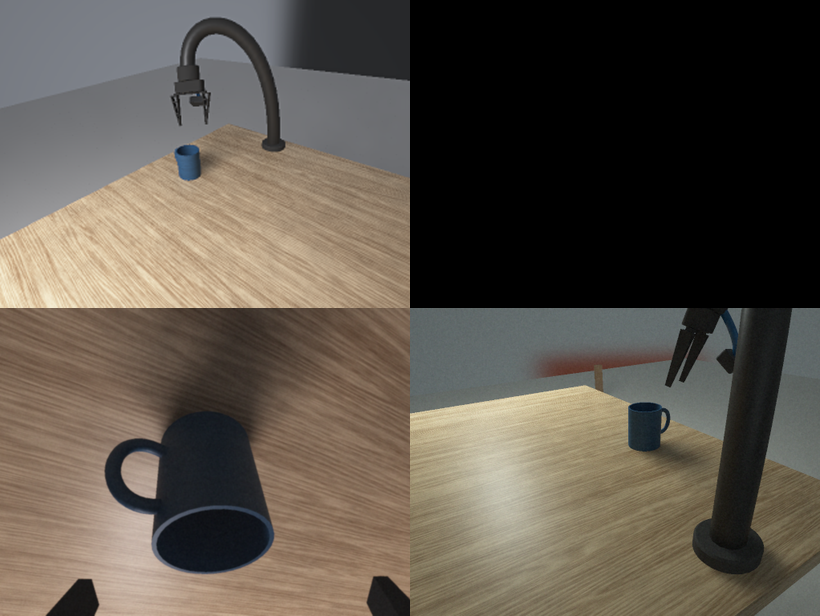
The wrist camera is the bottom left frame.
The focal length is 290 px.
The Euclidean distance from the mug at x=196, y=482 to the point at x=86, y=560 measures 26.2 centimetres.
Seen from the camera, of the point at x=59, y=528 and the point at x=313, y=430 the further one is the point at x=59, y=528.
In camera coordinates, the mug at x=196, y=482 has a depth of 17.0 centimetres.
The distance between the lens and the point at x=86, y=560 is 36.2 centimetres.
